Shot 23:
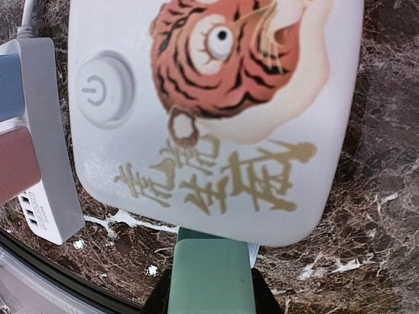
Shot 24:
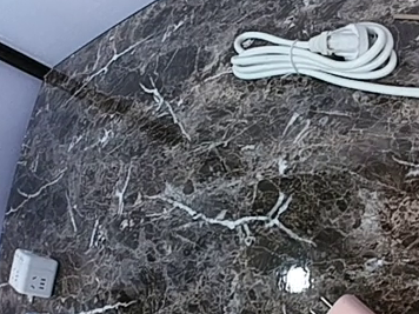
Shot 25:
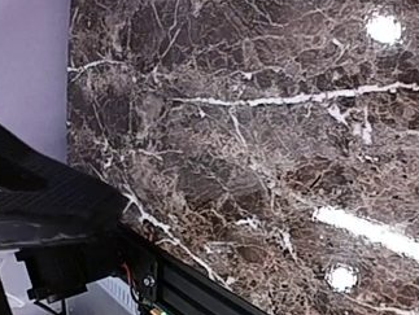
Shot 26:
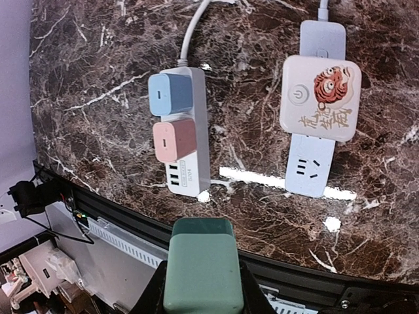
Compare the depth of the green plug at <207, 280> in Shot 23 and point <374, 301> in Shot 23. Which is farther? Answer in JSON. {"answer": "point <374, 301> in Shot 23"}
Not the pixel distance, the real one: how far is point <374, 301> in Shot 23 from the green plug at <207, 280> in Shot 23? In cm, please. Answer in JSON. {"answer_cm": 16.5}
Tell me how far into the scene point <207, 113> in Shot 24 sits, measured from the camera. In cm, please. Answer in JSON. {"answer_cm": 44.0}
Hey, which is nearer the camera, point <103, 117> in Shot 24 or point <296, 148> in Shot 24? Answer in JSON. {"answer": "point <296, 148> in Shot 24"}
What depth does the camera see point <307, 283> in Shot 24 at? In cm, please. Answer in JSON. {"answer_cm": 28.9}
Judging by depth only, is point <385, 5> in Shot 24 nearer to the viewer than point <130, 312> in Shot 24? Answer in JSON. {"answer": true}
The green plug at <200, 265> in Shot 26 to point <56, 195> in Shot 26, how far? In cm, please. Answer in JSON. {"answer_cm": 60.3}
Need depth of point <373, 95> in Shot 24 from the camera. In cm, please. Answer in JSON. {"answer_cm": 30.5}
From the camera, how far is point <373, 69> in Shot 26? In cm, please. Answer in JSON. {"answer_cm": 16.9}
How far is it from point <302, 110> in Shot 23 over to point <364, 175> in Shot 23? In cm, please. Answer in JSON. {"answer_cm": 10.8}
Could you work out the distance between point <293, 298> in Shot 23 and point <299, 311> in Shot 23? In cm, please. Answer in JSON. {"answer_cm": 1.9}
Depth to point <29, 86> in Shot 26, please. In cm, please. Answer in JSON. {"answer_cm": 56.2}
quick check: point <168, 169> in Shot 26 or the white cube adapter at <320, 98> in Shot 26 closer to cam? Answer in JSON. {"answer": "white cube adapter at <320, 98> in Shot 26"}
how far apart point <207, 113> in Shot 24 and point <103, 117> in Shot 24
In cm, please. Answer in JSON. {"answer_cm": 23.5}
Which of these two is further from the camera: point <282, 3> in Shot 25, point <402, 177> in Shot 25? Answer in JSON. {"answer": "point <282, 3> in Shot 25"}
